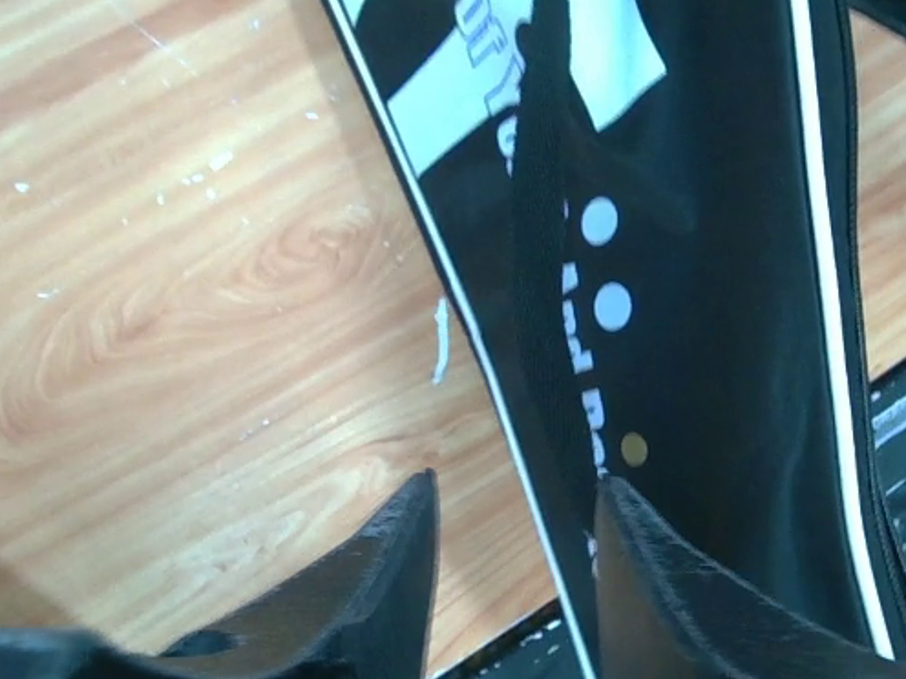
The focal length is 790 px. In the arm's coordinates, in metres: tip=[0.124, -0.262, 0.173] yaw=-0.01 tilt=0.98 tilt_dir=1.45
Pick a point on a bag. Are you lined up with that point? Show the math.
Bag: at (704, 232)
Going straight down, the gripper lands at: (446, 479)
Gap right in the picture ≈ 0.044 m
Gap up in the picture ≈ 0.057 m
Picture right, in the arm's axes = (cos(yaw), sin(yaw)) = (cos(-0.01), sin(-0.01)) = (1.000, -0.010)
Picture up, in the arm's axes = (-sin(yaw), cos(yaw)) = (0.010, 1.000)
Move = gap right × picture right + gap up × picture up = 0.044 × (1.000, -0.010) + 0.057 × (0.010, 1.000) = (0.045, 0.057) m
Goal = tip + move = (0.124, -0.262) + (0.045, 0.057) = (0.169, -0.205) m
Distance to move = √(0.045² + 0.057²) = 0.073 m
Lined up (within 0.02 m)? 0.073 ≥ 0.02, so no
